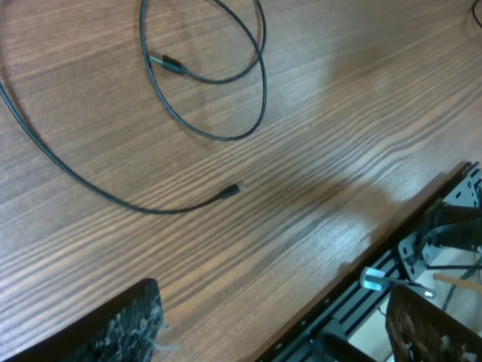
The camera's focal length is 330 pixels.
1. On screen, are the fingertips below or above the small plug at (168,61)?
Below.
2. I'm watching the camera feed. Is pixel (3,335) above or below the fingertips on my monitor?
Below.
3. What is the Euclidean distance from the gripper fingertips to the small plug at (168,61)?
Approximately 277 millimeters.
